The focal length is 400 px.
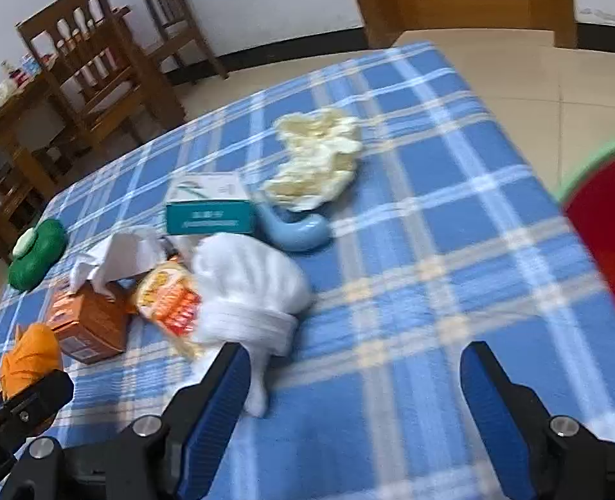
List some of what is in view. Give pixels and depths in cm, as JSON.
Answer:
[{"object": "white cloth", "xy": [249, 295], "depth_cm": 17.2}]

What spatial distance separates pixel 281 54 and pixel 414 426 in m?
2.244

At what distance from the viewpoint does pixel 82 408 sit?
0.734 feet

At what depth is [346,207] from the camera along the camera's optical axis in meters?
0.243

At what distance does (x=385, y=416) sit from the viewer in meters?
0.152

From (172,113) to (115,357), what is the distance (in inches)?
66.83

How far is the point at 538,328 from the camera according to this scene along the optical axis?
146mm

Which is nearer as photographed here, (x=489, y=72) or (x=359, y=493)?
(x=359, y=493)

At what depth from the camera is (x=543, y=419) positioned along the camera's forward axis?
70 millimetres

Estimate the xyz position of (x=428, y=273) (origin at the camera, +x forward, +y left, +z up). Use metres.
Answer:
(0.189, -0.060, -0.012)

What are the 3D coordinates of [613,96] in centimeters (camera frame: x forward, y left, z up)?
(97.3, -103.1, 53.7)

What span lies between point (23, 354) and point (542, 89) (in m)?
1.500

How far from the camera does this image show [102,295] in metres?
0.237

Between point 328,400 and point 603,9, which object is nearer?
point 328,400

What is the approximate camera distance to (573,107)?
1015 mm

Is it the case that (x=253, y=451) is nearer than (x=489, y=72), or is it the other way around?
(x=253, y=451)

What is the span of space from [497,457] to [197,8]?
8.332 ft

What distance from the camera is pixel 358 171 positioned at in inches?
10.26
